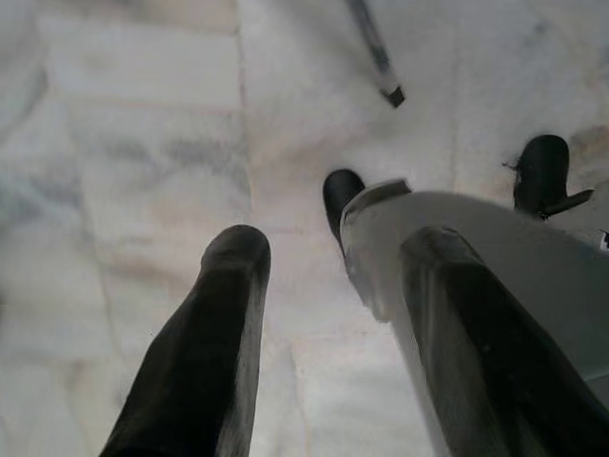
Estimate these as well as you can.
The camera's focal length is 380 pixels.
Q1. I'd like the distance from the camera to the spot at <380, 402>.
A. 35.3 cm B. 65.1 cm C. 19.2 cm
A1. B

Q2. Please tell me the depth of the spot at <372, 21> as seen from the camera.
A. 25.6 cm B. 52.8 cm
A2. B

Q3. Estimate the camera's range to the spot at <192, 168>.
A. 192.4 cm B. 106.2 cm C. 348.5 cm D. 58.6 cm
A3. D

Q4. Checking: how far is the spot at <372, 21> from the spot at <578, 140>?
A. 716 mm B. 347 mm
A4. B

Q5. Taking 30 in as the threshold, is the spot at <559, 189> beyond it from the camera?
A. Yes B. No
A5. B

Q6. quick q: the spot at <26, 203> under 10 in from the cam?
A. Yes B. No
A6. B

